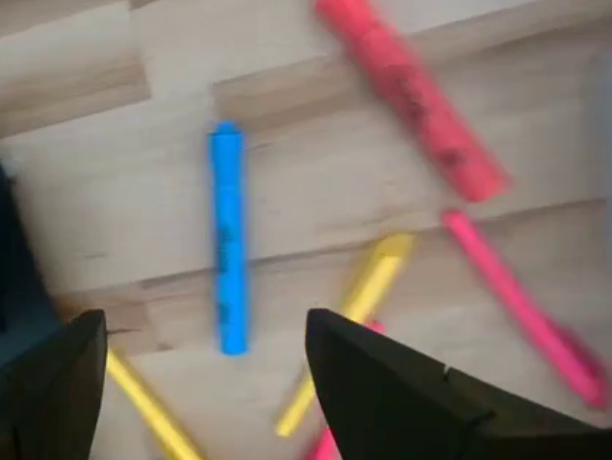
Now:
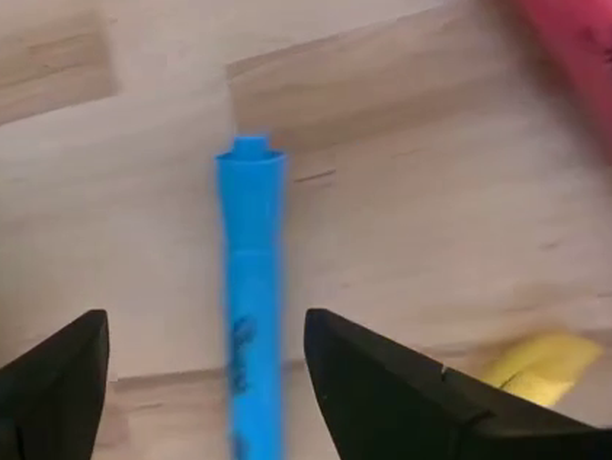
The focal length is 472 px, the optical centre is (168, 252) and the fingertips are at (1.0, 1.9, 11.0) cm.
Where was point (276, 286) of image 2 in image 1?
[242, 209]
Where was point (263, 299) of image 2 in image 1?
[235, 216]
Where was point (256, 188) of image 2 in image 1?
[230, 151]
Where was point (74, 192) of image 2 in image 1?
[123, 157]
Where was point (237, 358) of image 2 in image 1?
[220, 255]
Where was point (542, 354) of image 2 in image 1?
[389, 244]
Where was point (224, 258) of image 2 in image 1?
[213, 193]
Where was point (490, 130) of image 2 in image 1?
[351, 119]
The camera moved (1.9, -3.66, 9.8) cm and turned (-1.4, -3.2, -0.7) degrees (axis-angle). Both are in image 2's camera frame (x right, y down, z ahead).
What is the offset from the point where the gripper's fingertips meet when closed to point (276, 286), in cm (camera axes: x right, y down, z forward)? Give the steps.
In image 1: (242, 209)
Lens distortion: small
With the camera's turn undone = (242, 209) rotated by (1.4, 3.2, 0.7) degrees = (270, 198)
Parallax in y = 198 - 286 = -88 px
Pixels from centre = 198 - 252 = -54 px
Depth = (focal length × move down - pixels from centre × move ahead) / parallax = (472 × (-3.66) - (-54) × 9.8) / (-88) = (-1727.52 - (-529.2)) / (-88) = -1198.32 / (-88) = 13.6 cm
Right of the camera = (x - centre x) × depth / focal length = (276 - 168) × 13.6 / 472 = 3.1 cm
Down from the camera = (y - centre y) × depth / focal length = (286 - 252) × 13.6 / 472 = 1.0 cm
From the fingertips = (right, down, depth) - fingertips = (3.1, 1.0, 13.6) - (1.0, 1.9, 11.0) = (2.1, -0.9, 2.6) cm
Between the fingers? no
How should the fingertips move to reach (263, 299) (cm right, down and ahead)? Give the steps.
In image 1: (235, 216)
Lens distortion: small
With the camera's turn undone = (235, 216) rotated by (1.4, 3.2, 0.7) degrees = (263, 205)
Parallax in y = 205 - 299 = -94 px
Pixels from centre = 205 - 252 = -47 px
Depth = (focal length × move down - pixels from centre × move ahead) / parallax = (472 × (-3.66) - (-47) × 9.8) / (-94) = (-1727.52 - (-460.6)) / (-94) = -1266.92 / (-94) = 13.5 cm
Right of the camera = (x - centre x) × depth / focal length = (263 - 168) × 13.5 / 472 = 2.7 cm
Down from the camera = (y - centre y) × depth / focal length = (299 - 252) × 13.5 / 472 = 1.3 cm
From the fingertips = (right, down, depth) - fingertips = (2.7, 1.3, 13.5) - (1.0, 1.9, 11.0) = (1.7, -0.6, 2.5) cm
Between the fingers? no
